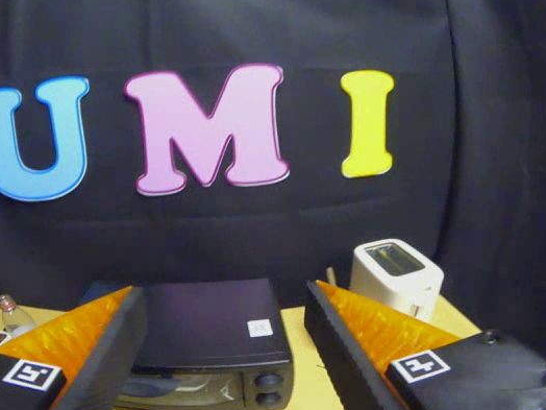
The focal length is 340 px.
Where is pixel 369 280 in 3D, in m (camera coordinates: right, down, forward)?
(0.208, 0.191, 0.689)

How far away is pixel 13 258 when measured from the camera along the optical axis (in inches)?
28.23

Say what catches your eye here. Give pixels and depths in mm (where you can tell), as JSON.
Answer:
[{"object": "toaster oven", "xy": [216, 352], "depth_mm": 413}, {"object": "clear bottle", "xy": [14, 315]}]

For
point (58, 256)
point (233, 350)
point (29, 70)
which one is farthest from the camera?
point (58, 256)

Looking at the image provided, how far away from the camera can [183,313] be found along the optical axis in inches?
20.03

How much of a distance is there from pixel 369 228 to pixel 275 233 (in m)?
0.29

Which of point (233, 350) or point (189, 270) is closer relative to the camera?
point (233, 350)

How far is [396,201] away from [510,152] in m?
0.45

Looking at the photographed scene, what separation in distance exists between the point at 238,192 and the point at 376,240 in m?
0.46

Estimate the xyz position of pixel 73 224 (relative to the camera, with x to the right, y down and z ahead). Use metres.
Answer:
(-0.493, 0.078, 0.741)

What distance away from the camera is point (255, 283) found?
1.997 ft

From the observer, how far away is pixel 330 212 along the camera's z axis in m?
0.92

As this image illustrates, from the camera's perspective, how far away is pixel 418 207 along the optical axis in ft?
3.29

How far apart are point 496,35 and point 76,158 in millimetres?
1304

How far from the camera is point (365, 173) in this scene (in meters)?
0.91

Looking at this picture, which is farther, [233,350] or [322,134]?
[322,134]

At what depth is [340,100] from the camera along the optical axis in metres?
0.83

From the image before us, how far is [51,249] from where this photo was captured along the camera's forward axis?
744mm
